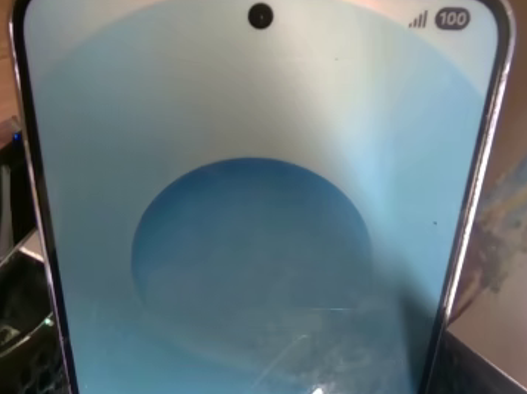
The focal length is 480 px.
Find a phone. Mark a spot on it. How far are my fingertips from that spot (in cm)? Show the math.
Where the fingertips would meet: at (244, 352), depth ~ 9.5 cm
Phone: at (259, 106), depth ~ 7.2 cm
Forward = object depth - fingertip depth = 7.2 - 9.5 = -2.3 cm
Right of the fingertips ~ 0.2 cm
Down from the fingertips ~ -4.5 cm
Distance = sqrt(forward**2 + right**2 + down**2) = sqrt((-2.3)**2 + 0.2**2 + (-4.5)**2) = 5.1 cm
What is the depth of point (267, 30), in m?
0.068
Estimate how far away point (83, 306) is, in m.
0.086
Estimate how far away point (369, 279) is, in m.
0.082
